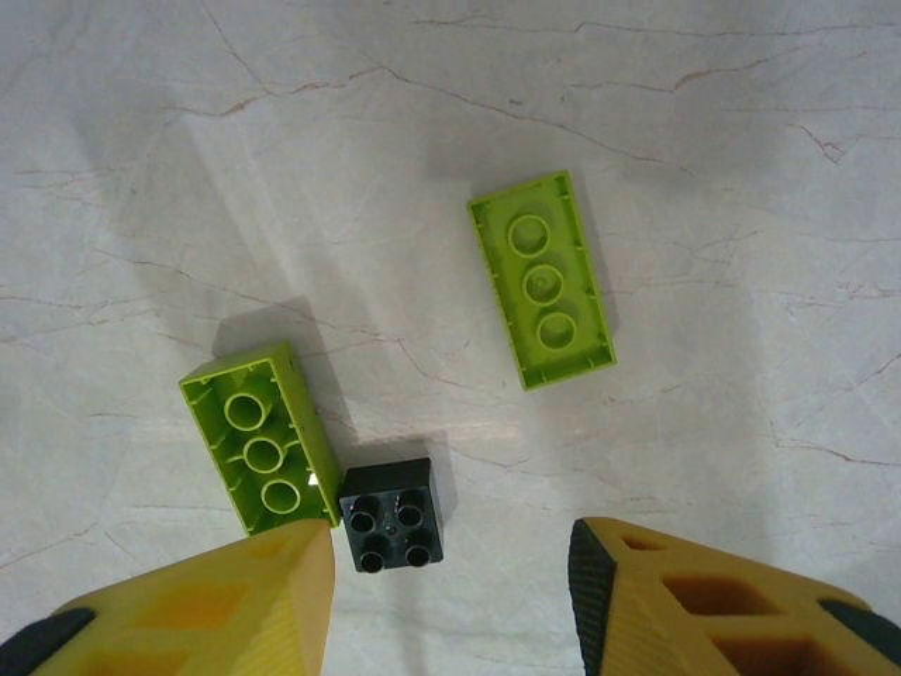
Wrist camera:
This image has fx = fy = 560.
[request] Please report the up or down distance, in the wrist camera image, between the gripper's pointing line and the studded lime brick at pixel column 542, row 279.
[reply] up: 1.2 centimetres
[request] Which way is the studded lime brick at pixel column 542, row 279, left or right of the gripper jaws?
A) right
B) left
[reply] A
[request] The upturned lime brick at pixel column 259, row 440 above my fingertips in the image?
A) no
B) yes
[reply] B
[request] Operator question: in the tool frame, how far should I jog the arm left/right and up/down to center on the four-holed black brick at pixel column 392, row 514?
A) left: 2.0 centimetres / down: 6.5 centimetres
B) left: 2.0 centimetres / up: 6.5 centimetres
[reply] A
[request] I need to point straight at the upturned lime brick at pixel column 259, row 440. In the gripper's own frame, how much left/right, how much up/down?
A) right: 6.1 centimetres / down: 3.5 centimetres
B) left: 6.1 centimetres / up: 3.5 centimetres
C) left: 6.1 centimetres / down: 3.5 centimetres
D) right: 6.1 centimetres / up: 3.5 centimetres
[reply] C
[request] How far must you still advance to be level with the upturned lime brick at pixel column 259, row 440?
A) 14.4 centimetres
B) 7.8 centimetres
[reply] B
